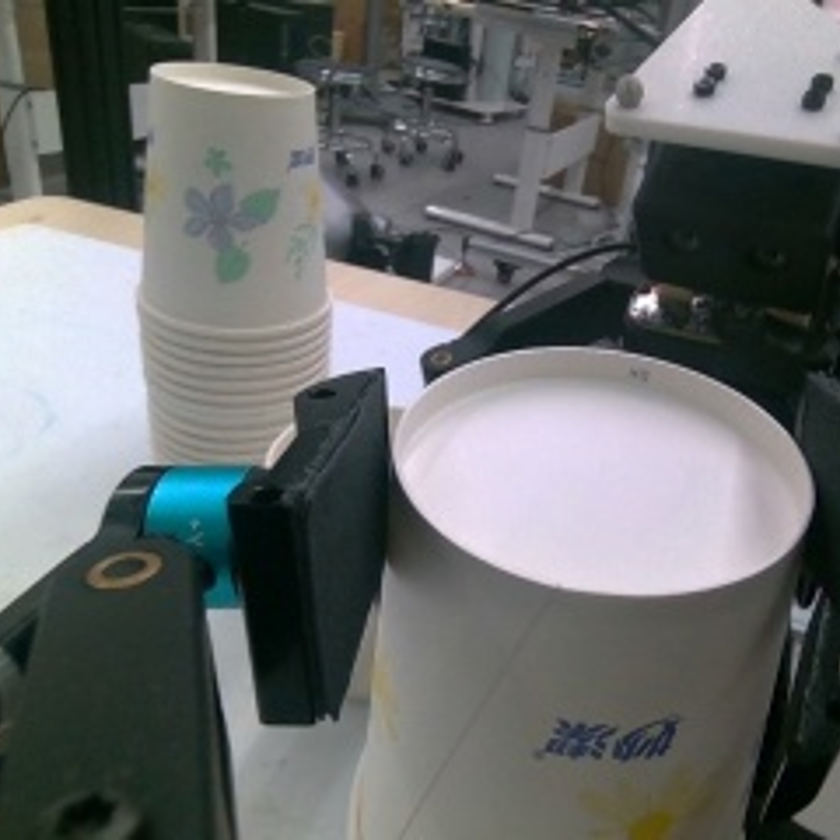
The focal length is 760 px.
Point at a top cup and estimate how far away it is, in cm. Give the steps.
Position in the image: (232, 190)
Edge pixels: (234, 68), (234, 327)
Span in pixels = 327 − 68 = 259 px
Actual span ≈ 9.3 cm
Distance = focal length × actual span ÷ span in pixels = 760 × 9.3 ÷ 259 = 27.3 cm
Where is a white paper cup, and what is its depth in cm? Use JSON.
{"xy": [603, 498], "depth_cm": 8.5}
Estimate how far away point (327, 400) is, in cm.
8.9
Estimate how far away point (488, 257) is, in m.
2.50
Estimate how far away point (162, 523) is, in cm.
8.0
